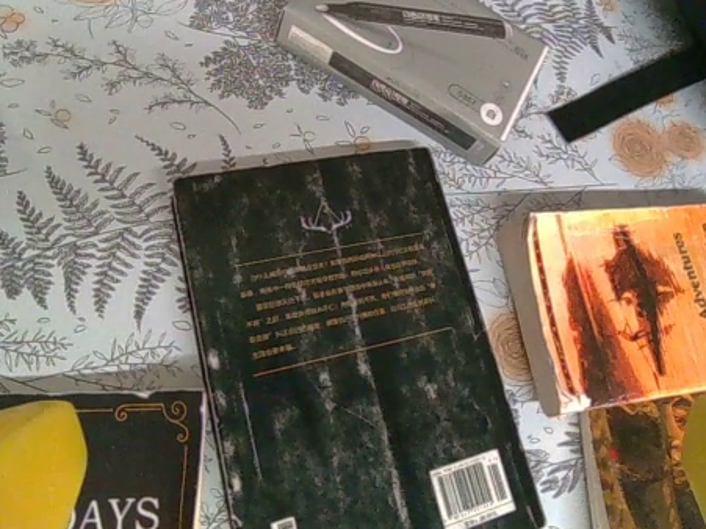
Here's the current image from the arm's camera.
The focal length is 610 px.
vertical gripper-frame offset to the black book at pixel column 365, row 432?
down by 15 centimetres
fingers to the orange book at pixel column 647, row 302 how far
29 centimetres
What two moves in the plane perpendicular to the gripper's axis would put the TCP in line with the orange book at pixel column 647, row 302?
right by 15 centimetres, then down by 13 centimetres
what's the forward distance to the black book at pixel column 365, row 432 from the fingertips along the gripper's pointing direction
14 centimetres
